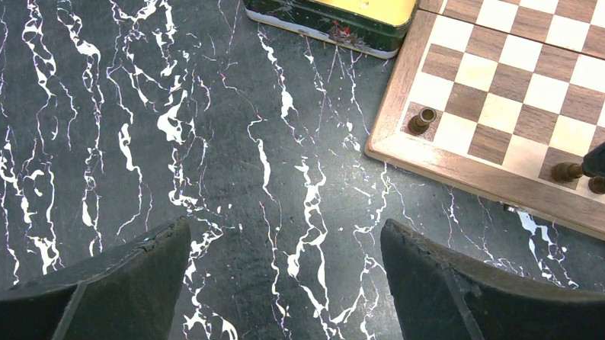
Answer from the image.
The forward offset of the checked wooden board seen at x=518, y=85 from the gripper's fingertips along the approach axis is 6.8 inches.
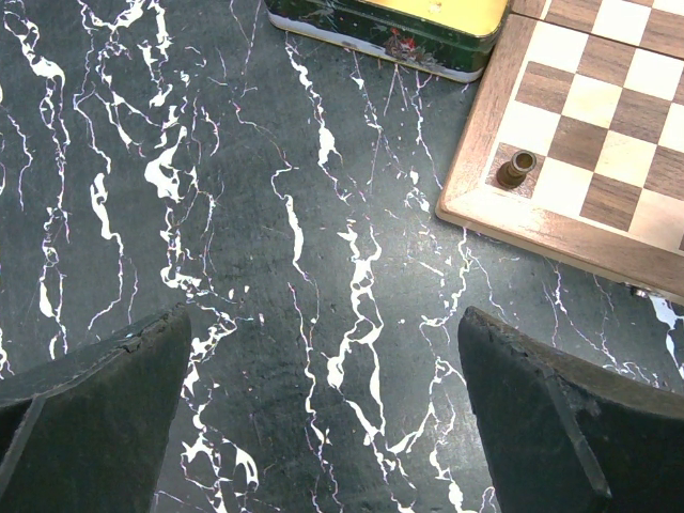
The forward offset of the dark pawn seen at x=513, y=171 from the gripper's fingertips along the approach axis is 5.2 inches.
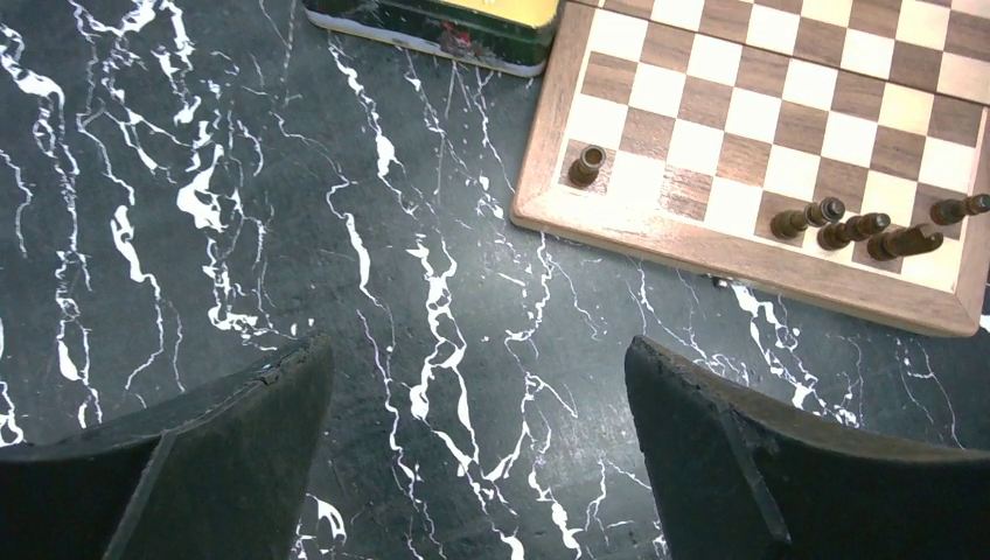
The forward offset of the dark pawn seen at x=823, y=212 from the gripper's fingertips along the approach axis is 4.4 inches.
